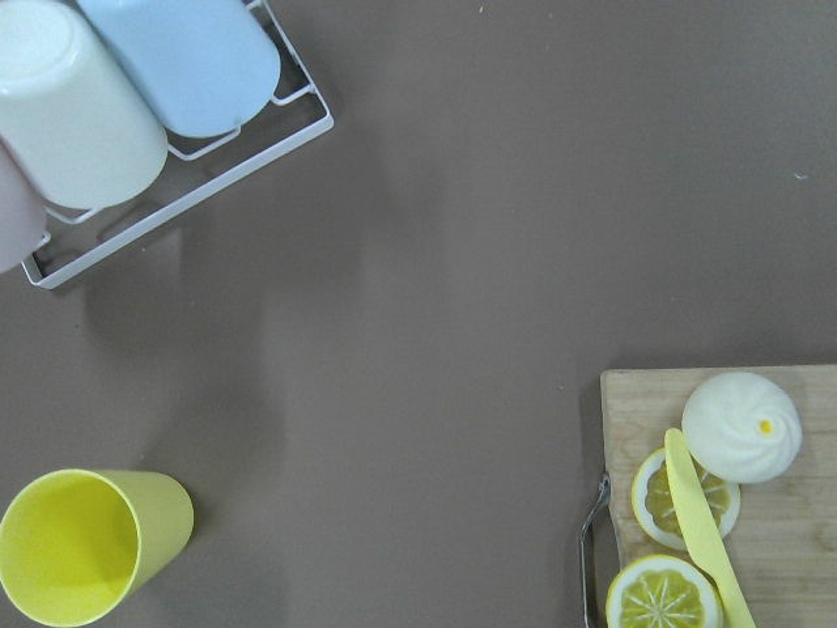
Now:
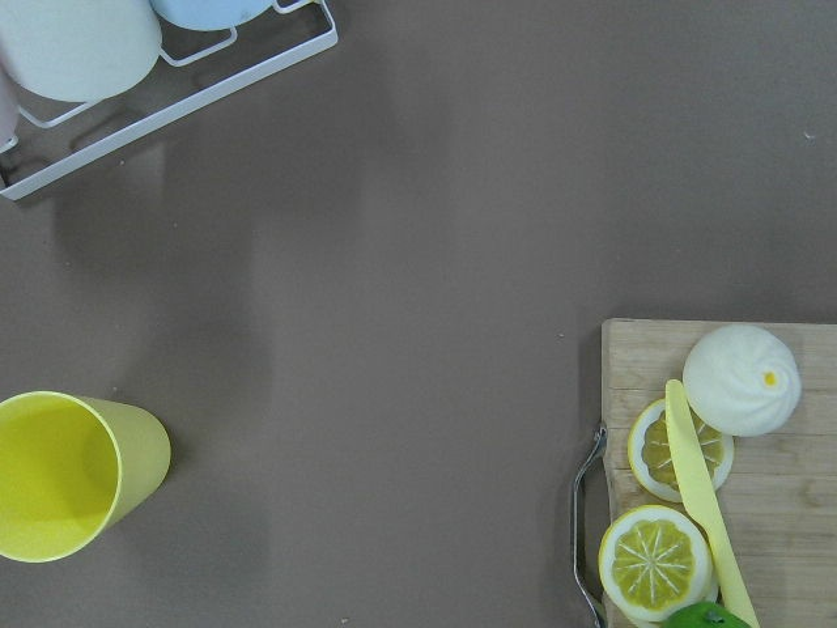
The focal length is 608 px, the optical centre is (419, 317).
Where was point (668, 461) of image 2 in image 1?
[672, 510]
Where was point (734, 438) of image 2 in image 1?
[739, 485]
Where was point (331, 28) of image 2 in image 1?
[326, 113]
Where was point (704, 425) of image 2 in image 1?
[706, 473]
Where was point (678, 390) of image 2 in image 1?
[677, 439]
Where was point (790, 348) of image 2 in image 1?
[789, 393]
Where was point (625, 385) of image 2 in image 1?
[625, 435]
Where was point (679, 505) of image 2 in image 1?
[685, 554]
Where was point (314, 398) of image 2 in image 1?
[325, 460]
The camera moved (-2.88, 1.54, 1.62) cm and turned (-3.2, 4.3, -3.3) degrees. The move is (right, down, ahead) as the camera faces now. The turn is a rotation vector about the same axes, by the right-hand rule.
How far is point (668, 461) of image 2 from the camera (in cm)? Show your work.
Same point in image 1: (672, 510)
Lens distortion: small
Corrected for the turn = (672, 510) rotated by (3.2, -4.3, 3.3) degrees = (606, 481)
Shift in x = 606 - 668 = -62 px
Pixels from centre = 606 - 419 = 187 px
Depth = (focal length * move right - pixels from centre * move ahead) / shift = (608 * (-2.88) - 187 * 1.62) / (-62) = (-1751.04 - 302.94) / (-62) = -2053.98 / (-62) = 33.1 cm
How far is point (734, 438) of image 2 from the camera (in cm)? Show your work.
Same point in image 1: (739, 485)
Lens distortion: small
Corrected for the turn = (739, 485) rotated by (3.2, -4.3, 3.3) degrees = (670, 460)
Shift in x = 670 - 734 = -64 px
Pixels from centre = 670 - 419 = 251 px
Depth = (focal length * move right - pixels from centre * move ahead) / shift = (608 * (-2.88) - 251 * 1.62) / (-64) = (-1751.04 - 406.62) / (-64) = -2157.66 / (-64) = 33.7 cm
